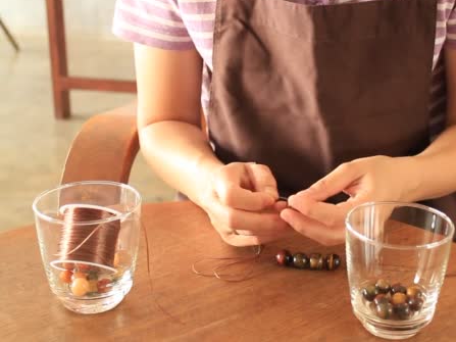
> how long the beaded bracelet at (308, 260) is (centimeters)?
About 4.9 cm.
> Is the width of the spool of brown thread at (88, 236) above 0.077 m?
no
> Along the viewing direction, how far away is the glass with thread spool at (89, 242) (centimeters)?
Close to 84.9 cm.
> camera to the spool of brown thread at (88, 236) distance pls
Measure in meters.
It's roughly 0.847 m from the lens.
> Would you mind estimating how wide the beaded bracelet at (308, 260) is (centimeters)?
Probably around 1.2 cm.
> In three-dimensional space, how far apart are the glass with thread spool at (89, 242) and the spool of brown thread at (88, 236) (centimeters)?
About 0.5 cm apart.
